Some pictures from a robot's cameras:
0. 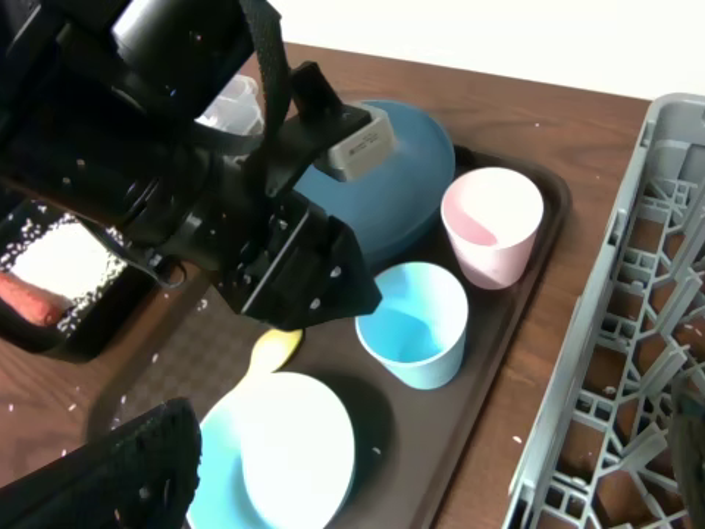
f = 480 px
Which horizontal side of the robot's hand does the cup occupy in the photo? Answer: right
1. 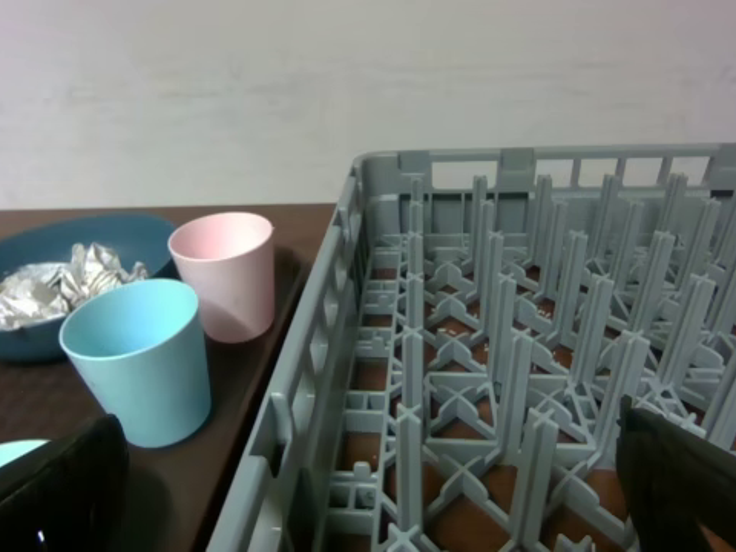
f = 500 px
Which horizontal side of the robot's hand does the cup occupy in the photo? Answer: left
